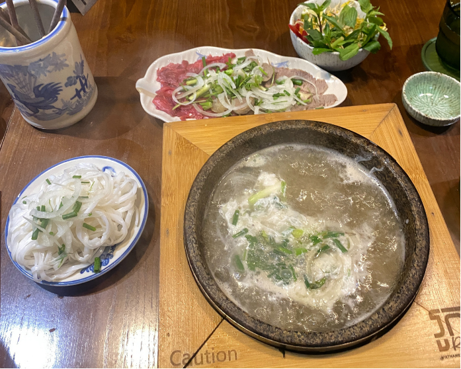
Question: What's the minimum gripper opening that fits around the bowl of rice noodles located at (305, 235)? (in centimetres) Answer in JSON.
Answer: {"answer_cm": 20.6}

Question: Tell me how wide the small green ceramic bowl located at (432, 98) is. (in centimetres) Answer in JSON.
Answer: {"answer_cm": 7.1}

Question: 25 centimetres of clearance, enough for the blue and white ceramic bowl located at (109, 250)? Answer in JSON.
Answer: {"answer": true}

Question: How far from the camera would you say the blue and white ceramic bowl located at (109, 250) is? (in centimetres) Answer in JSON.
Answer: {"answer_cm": 39.0}

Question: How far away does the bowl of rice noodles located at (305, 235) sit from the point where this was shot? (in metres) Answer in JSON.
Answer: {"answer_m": 0.354}

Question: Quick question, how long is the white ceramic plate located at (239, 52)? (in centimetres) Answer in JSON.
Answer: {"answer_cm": 24.5}

